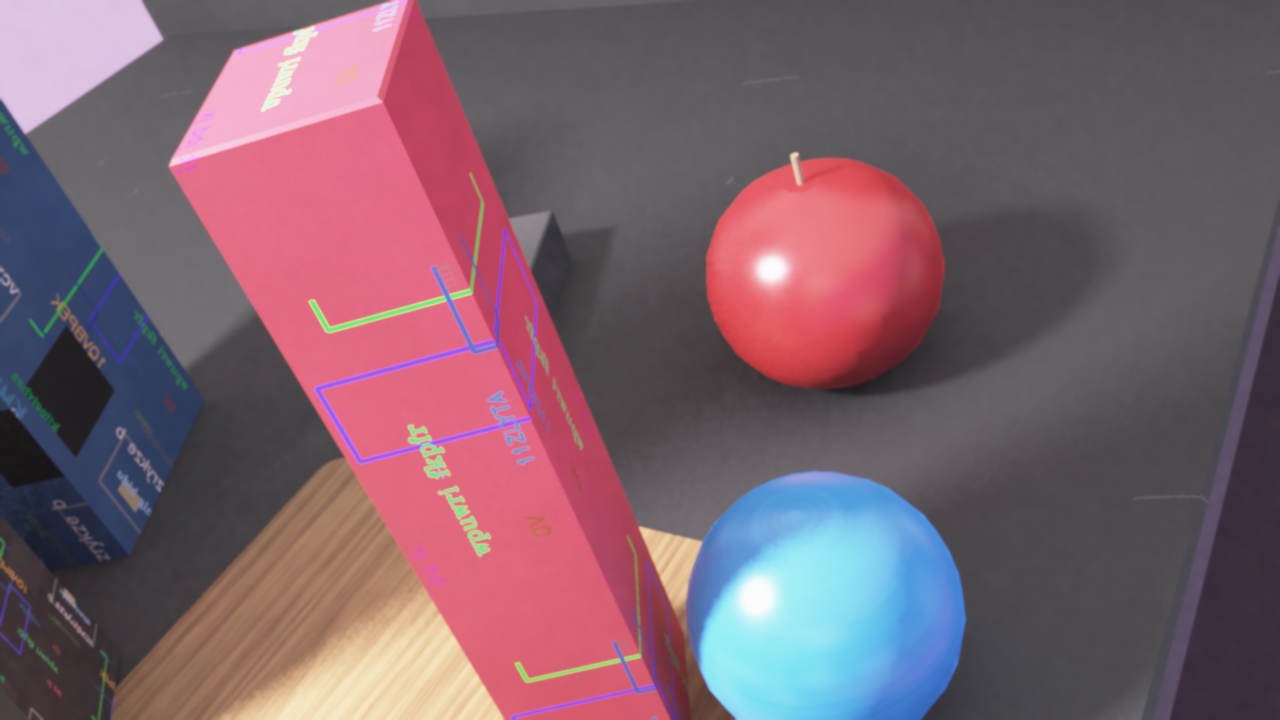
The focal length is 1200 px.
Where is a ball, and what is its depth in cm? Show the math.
Location: (824, 603)
Edges: (686, 596), (962, 596)
Size in pixels = 962 - 686 = 276 px
Real size ≈ 6.3 cm
Distance = focal length × real size / size in pixels = 1200 × 6.3 / 276 = 27.4 cm
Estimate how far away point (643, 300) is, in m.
0.481
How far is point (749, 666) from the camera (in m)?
0.267
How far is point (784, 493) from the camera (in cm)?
28.0
